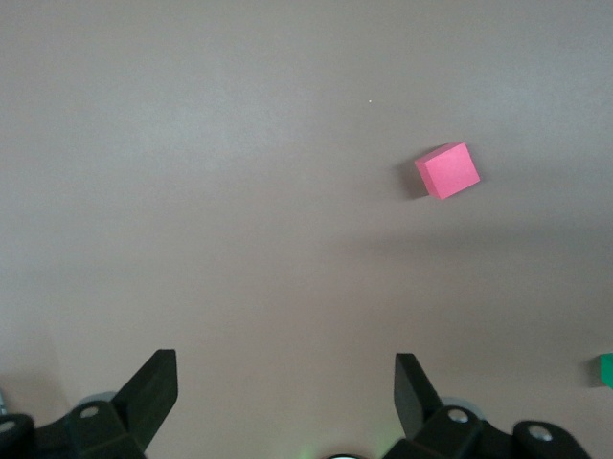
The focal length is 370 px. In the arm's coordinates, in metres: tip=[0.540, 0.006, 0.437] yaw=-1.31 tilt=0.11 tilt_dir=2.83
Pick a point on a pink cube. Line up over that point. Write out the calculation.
Pink cube: pixel (447, 171)
Spot straight below the gripper: (320, 222)
Gap right in the image ≈ 0.180 m
Gap up in the image ≈ 0.079 m
Image right, in the arm's axes = (cos(yaw), sin(yaw)) = (cos(-1.31), sin(-1.31)) = (0.258, -0.966)
Image up, in the arm's axes = (-sin(yaw), cos(yaw)) = (0.966, 0.258)
Move = gap right × image right + gap up × image up = 0.180 × (0.258, -0.966) + 0.079 × (0.966, 0.258) = (0.123, -0.153) m
Target = tip + move = (0.540, 0.006) + (0.123, -0.153) = (0.663, -0.147) m
Length of the move = √(0.123² + (-0.153)²) = 0.196 m
Already lined up (within 0.02 m)? 0.196 ≥ 0.02, so no
